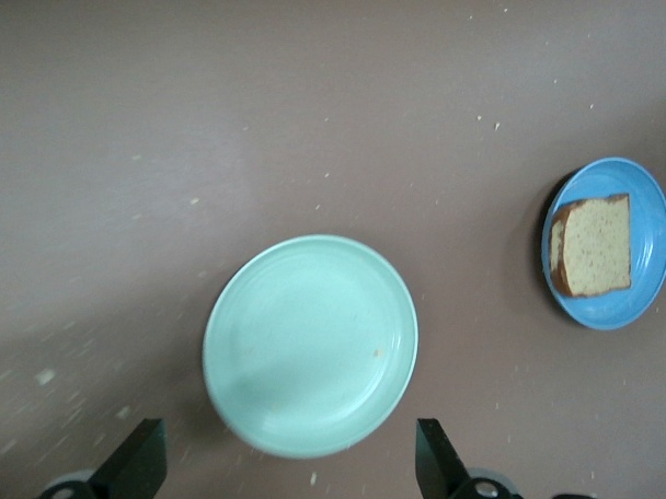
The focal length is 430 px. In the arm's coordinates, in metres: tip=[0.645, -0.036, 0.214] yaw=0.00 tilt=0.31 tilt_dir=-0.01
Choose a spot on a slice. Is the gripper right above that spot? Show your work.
Slice: at (589, 240)
Spot straight below the gripper: (232, 320)
Offset right in the picture ≈ 0.379 m
Offset up in the picture ≈ 0.059 m
Picture right, in the arm's axes = (cos(yaw), sin(yaw)) = (cos(0.00), sin(0.00)) = (1.000, 0.000)
Picture up, in the arm's axes = (-sin(yaw), cos(yaw)) = (0.000, 1.000)
Move = offset right * picture right + offset up * picture up = 0.379 * (1.000, 0.000) + 0.059 * (0.000, 1.000) = (0.379, 0.059) m
New position = tip + move = (0.645, -0.036) + (0.379, 0.059) = (1.024, 0.023) m
Length of the move = sqrt(0.379^2 + 0.059^2) = 0.384 m
Lined up (within 0.02 m)? 0.384 >= 0.02, so no
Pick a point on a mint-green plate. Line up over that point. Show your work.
Mint-green plate: at (311, 336)
Spot straight below the gripper: (232, 320)
Offset right in the picture ≈ 0.072 m
Offset up in the picture ≈ -0.023 m
Picture right, in the arm's axes = (cos(yaw), sin(yaw)) = (cos(0.00), sin(0.00)) = (1.000, 0.000)
Picture up, in the arm's axes = (-sin(yaw), cos(yaw)) = (0.000, 1.000)
Move = offset right * picture right + offset up * picture up = 0.072 * (1.000, 0.000) + (-0.023) * (0.000, 1.000) = (0.072, -0.023) m
New position = tip + move = (0.645, -0.036) + (0.072, -0.023) = (0.717, -0.059) m
Length of the move = sqrt(0.072^2 + (-0.023)^2) = 0.076 m
Lined up before moving (within 0.02 m)? 0.076 >= 0.02, so no
